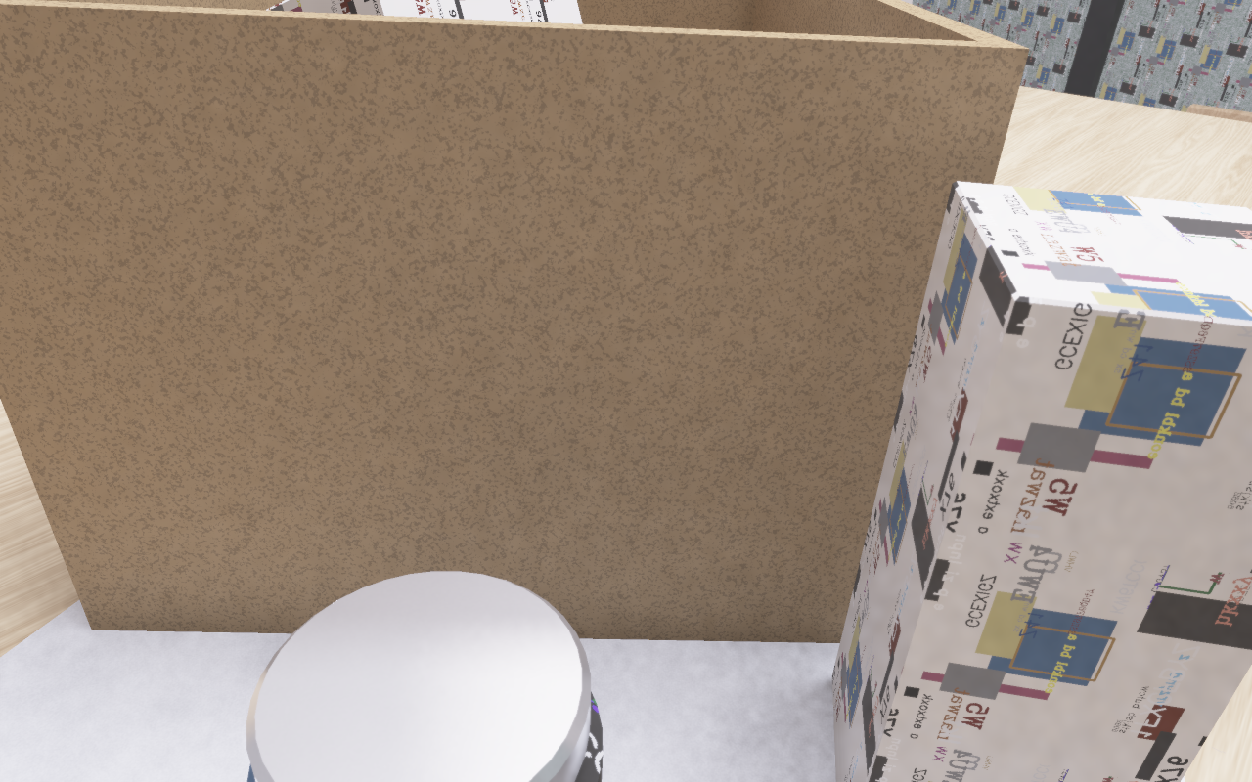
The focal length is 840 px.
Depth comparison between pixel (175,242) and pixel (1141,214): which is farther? pixel (175,242)
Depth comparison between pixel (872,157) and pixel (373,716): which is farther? pixel (872,157)
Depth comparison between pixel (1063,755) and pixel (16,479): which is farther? pixel (16,479)
